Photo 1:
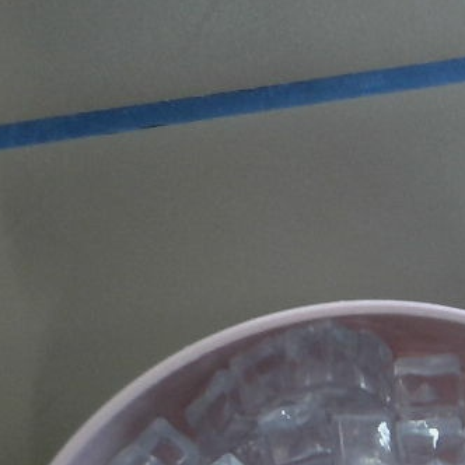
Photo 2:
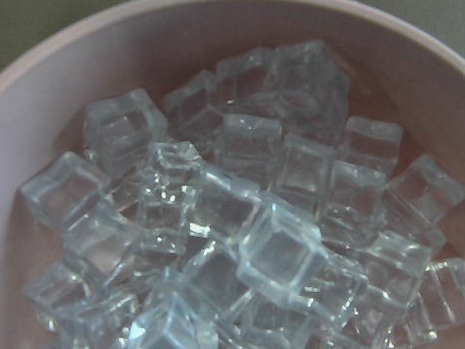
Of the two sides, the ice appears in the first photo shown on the right.
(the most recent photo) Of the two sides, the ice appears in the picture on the left.
